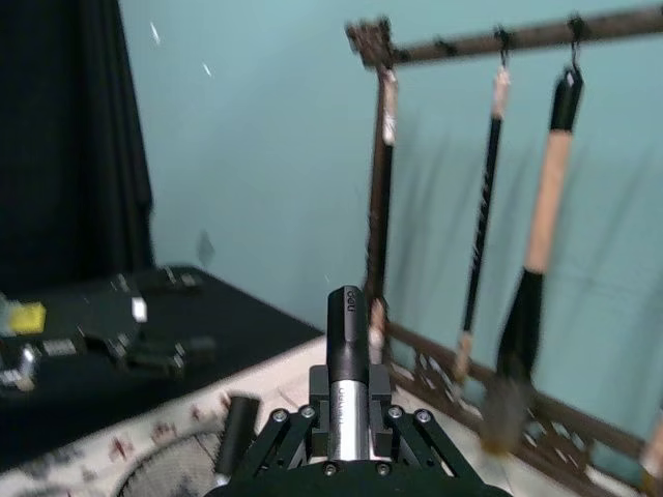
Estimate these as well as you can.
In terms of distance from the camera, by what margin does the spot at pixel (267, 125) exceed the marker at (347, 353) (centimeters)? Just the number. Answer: 44.7
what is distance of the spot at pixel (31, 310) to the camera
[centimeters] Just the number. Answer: 31.1
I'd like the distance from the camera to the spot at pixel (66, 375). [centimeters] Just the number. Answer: 46.1
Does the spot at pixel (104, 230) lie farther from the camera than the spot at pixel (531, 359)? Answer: Yep
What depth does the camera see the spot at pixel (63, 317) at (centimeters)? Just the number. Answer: 31.1
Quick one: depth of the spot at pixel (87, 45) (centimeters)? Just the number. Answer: 81.6
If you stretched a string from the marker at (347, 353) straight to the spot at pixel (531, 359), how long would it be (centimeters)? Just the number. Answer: 16.3
